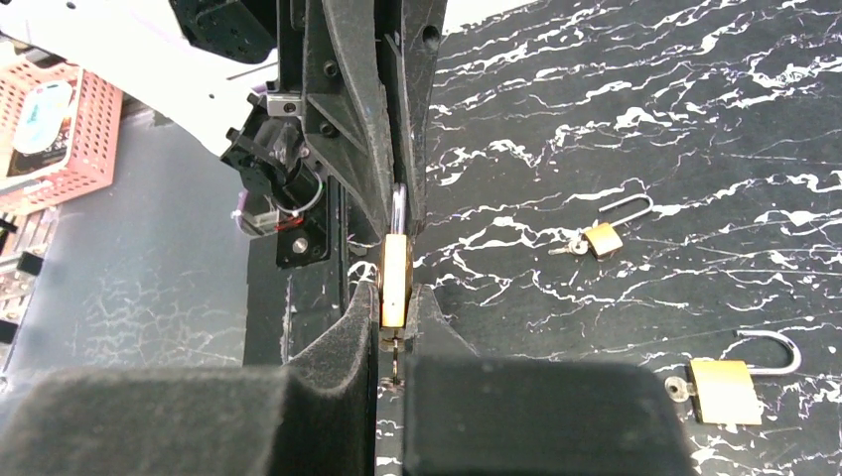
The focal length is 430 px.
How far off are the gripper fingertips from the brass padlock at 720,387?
12.6 in

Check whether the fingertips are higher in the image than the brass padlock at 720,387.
yes

